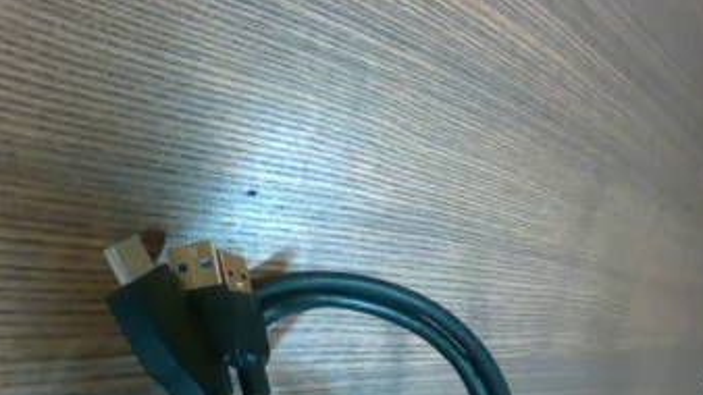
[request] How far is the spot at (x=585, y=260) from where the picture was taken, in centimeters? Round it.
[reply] 39 cm
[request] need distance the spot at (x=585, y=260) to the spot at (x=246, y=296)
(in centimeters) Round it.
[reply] 28 cm
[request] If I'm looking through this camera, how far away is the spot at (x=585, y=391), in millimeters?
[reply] 441 mm
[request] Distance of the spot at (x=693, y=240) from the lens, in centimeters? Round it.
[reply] 53 cm
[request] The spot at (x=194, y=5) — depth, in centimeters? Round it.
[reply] 17 cm
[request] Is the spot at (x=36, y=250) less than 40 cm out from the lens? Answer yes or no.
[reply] Yes
